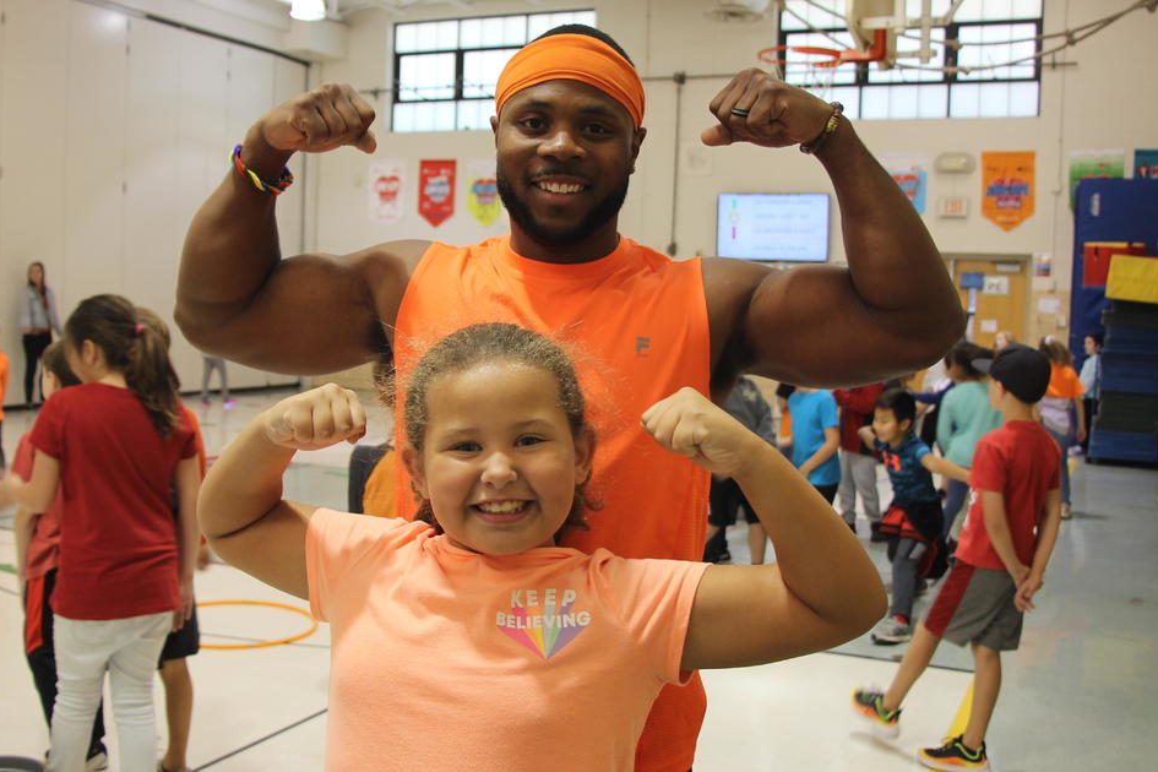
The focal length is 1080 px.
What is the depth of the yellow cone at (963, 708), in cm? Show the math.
Endpoints: (974, 681), (946, 740)
Actual span ≈ 25.5 cm
Apparent span = √((974 - 946)² + (740 - 681)²) = 65 px
Distance from the camera = focal length · actual span / apparent span = 1080 · 25.5 / 65 = 423.7 cm
